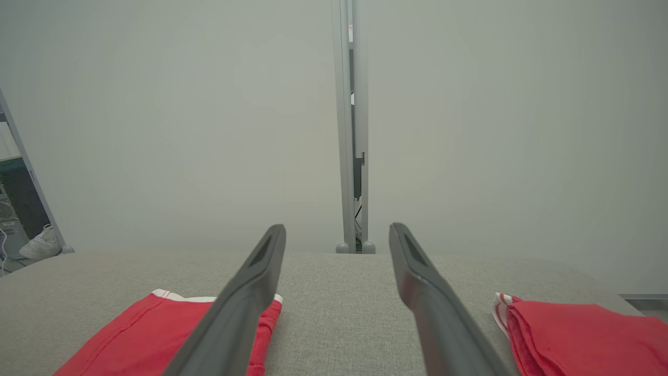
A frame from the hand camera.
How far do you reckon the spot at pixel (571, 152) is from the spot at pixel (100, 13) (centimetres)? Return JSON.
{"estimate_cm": 122}
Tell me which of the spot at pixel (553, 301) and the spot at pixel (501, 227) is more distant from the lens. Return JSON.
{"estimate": "spot at pixel (501, 227)"}
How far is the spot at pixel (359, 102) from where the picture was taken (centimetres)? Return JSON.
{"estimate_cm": 64}
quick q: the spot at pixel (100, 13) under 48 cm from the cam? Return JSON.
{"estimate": false}
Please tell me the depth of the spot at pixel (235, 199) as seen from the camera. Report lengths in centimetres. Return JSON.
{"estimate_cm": 75}
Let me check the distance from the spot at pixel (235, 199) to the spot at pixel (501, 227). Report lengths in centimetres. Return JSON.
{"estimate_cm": 75}
